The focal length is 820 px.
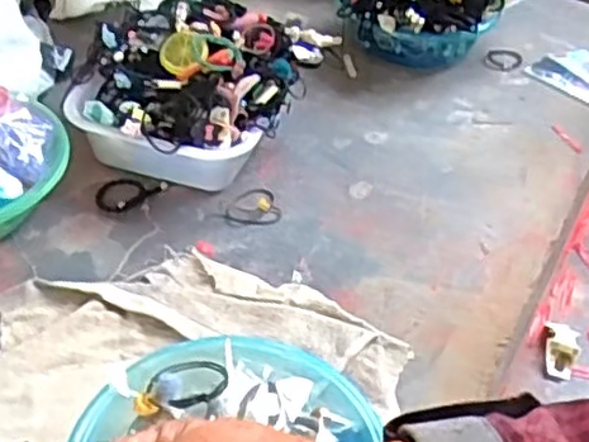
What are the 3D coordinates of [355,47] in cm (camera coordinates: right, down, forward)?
(8.3, -23.7, 111.7)

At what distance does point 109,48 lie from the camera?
91.8cm

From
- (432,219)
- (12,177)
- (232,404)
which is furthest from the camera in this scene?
(432,219)

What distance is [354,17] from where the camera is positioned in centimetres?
109.2

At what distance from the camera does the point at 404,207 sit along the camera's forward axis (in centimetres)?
90.5

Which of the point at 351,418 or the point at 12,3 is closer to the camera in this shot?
the point at 351,418

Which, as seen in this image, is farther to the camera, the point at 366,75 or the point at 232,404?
the point at 366,75

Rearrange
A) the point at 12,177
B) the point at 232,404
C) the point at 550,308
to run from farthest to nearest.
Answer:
the point at 550,308
the point at 12,177
the point at 232,404

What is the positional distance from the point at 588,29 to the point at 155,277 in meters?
0.810

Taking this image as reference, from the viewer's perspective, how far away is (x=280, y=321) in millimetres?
758

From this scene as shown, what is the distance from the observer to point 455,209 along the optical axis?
905mm

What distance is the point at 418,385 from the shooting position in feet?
2.383

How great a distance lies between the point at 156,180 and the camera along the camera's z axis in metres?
0.916

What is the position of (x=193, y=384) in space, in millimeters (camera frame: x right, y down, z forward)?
(-75, 121, 614)

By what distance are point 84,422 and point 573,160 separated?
0.668 meters

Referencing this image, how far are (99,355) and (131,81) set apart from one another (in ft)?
1.032

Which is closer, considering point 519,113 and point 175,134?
point 175,134

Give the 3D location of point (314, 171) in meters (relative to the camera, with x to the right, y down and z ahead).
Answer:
(0.024, -0.057, 0.952)

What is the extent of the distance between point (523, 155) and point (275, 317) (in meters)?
0.413

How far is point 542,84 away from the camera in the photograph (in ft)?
3.716

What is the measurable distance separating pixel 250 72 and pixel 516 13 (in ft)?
1.765

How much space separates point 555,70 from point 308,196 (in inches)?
18.39

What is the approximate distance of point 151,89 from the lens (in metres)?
0.886
